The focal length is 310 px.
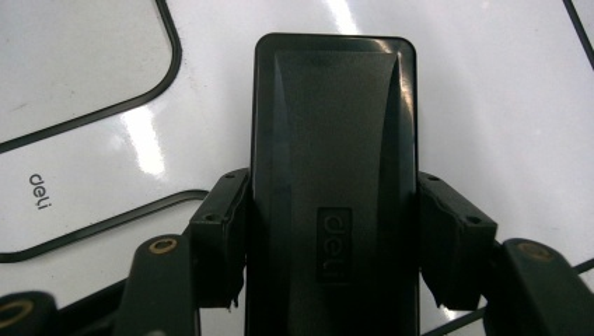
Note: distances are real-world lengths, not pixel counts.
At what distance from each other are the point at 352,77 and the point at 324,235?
0.134 feet

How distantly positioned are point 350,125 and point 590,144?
119 millimetres

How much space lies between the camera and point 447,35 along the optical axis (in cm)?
12.5

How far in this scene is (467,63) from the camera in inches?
4.91

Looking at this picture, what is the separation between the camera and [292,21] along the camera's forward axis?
12.1cm

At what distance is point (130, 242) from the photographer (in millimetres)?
112

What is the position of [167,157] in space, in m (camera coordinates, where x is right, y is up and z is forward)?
(-0.048, 0.004, 0.113)

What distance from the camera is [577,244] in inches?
4.80

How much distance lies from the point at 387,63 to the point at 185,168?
7.8cm

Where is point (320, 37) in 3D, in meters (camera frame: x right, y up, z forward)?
(0.006, 0.034, 0.080)

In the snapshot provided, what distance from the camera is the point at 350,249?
0.244 feet

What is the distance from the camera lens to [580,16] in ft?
0.443

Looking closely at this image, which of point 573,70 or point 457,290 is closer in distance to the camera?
point 457,290

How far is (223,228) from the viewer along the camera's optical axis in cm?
6.3

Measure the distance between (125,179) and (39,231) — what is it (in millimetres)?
34

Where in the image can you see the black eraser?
[334, 174]

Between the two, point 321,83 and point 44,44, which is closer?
point 321,83
